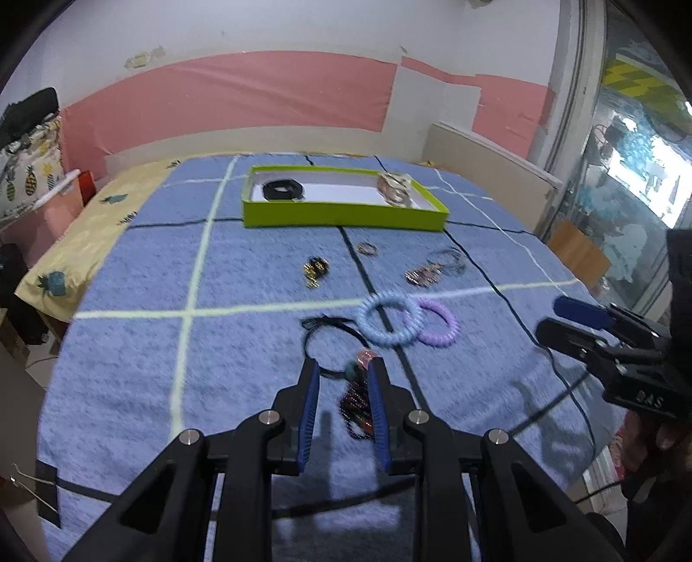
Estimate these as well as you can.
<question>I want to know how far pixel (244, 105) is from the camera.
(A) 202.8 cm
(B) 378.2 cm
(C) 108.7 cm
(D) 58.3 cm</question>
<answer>C</answer>
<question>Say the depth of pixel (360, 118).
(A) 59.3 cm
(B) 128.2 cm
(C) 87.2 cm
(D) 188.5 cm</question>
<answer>B</answer>
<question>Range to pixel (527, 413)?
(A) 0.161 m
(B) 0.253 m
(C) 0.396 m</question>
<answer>A</answer>
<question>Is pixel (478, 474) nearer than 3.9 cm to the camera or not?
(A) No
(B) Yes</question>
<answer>A</answer>
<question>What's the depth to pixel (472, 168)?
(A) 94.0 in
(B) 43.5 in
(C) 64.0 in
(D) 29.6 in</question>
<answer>B</answer>
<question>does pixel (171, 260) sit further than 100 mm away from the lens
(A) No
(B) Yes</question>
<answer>B</answer>
